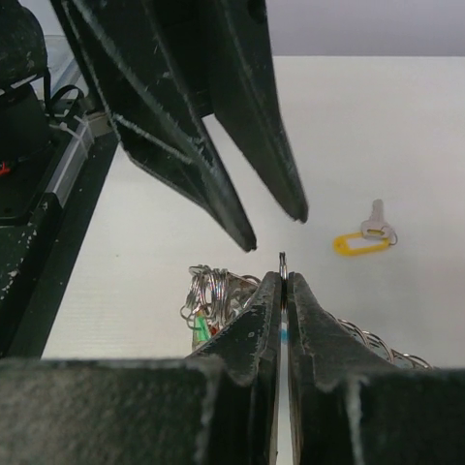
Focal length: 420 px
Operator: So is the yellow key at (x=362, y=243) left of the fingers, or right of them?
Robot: Right
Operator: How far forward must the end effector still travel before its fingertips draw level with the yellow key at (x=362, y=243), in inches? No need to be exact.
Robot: 5in
